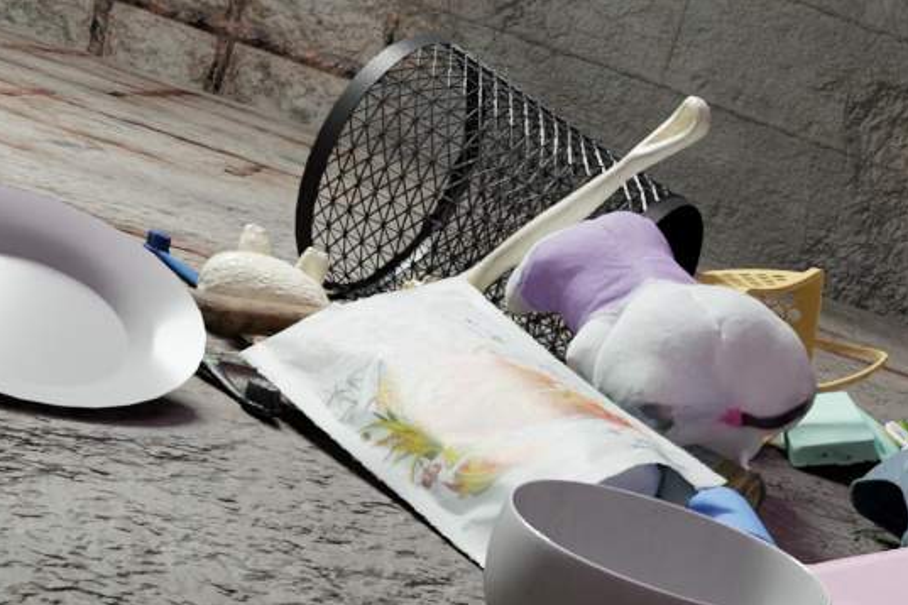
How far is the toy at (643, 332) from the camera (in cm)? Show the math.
Opposite edges: (570, 224), (788, 429)
True size ≈ 18.2 cm
Size in the image = √((788 − 570)² + (429 − 224)²) = 299 px
Focal length ≈ 1550 px
Distance = focal length × true size / size in the image = 1550 × 18.2 / 299 = 94.3 cm
